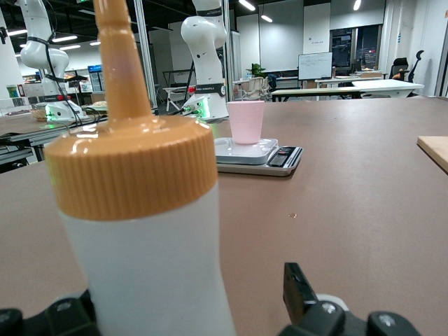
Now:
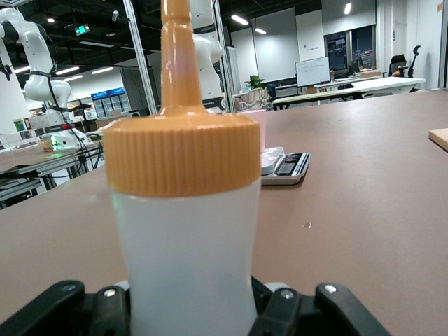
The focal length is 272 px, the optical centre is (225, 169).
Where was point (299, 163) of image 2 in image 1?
[291, 156]
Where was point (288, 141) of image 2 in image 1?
[282, 134]
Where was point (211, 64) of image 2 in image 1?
[214, 48]
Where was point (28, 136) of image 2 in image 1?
[21, 104]
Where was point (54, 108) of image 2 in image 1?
[50, 77]
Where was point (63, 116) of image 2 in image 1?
[59, 87]
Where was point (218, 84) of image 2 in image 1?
[219, 69]
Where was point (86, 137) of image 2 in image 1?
[81, 110]
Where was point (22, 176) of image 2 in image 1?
[13, 144]
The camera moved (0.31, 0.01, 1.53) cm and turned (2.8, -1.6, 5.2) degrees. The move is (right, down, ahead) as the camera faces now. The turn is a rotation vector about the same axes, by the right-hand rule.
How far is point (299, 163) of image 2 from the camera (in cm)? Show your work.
In image 1: (291, 156)
Lens distortion: small
With the camera's turn undone = (291, 156) rotated by (-2.8, 1.6, -5.2) degrees = (298, 163)
Parallax in x = 298 - 299 = -1 px, too small to triangulate
Depth by eye ≈ 49.7 cm
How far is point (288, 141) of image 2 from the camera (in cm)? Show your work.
In image 1: (282, 134)
Lens distortion: small
With the camera's turn undone = (282, 134) rotated by (-2.8, 1.6, -5.2) degrees = (287, 142)
Parallax in x = 287 - 288 = -1 px, too small to triangulate
Depth by eye ≈ 77.1 cm
